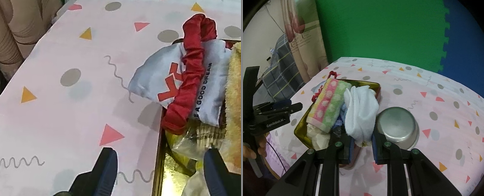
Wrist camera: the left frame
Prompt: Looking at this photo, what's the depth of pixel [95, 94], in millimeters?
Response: The camera is 290 millimeters from pixel [95, 94].

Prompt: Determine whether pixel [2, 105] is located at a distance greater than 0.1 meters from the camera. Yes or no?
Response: yes

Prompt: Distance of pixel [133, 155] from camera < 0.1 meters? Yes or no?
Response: no

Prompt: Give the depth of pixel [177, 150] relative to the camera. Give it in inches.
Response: The depth is 6.8 inches.

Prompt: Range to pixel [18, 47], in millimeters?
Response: 468 millimeters or so.

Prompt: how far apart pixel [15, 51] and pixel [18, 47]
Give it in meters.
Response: My estimate is 0.011 meters.

